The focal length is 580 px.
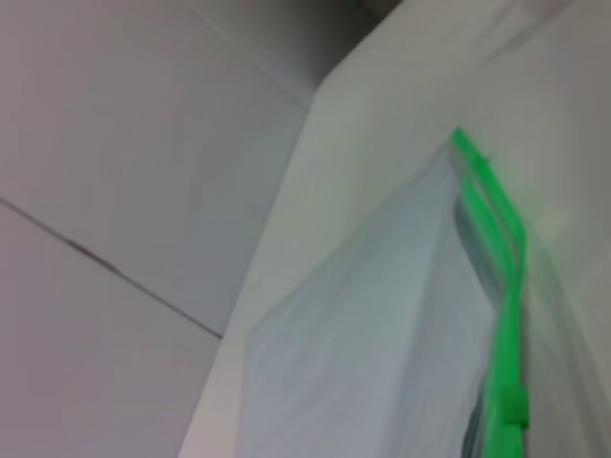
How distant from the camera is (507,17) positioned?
46.0 cm

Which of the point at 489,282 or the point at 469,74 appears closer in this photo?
the point at 489,282

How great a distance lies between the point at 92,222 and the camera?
56.0cm

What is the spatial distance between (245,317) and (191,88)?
302 mm

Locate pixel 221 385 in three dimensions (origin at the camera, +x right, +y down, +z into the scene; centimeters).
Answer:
(-7.2, 14.1, 53.6)

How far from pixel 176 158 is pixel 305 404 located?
1.171ft

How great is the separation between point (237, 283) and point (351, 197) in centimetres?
18.6

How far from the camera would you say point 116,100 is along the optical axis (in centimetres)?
63.3

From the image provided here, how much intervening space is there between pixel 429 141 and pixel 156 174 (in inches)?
12.21

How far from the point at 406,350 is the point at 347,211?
0.660 feet

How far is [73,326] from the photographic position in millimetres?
512

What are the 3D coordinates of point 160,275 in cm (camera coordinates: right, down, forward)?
(-13.9, 4.4, 58.6)

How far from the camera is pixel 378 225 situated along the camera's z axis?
45.1 centimetres

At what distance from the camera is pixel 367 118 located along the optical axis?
2.018ft

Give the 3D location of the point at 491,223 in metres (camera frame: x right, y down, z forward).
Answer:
(0.108, -0.004, 0.330)

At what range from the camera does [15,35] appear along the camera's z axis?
580 millimetres

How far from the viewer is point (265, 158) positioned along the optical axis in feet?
2.469

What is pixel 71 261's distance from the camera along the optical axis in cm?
53.2

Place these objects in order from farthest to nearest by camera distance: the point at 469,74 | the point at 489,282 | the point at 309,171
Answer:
1. the point at 309,171
2. the point at 469,74
3. the point at 489,282

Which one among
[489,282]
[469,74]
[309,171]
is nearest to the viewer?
[489,282]

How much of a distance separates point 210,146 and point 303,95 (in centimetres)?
21.6

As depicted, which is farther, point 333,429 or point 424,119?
point 424,119

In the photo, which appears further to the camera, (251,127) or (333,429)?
(251,127)
